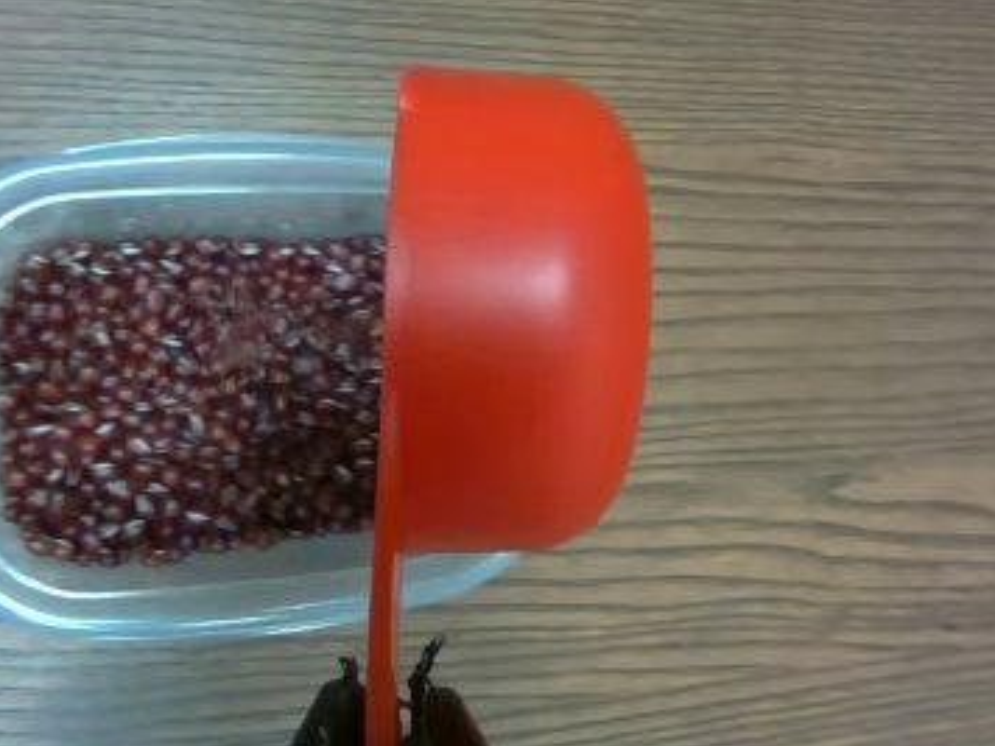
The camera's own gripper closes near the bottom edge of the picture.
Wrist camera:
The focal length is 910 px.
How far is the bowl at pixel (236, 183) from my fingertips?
approximately 0.165 m
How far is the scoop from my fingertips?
approximately 0.045 m
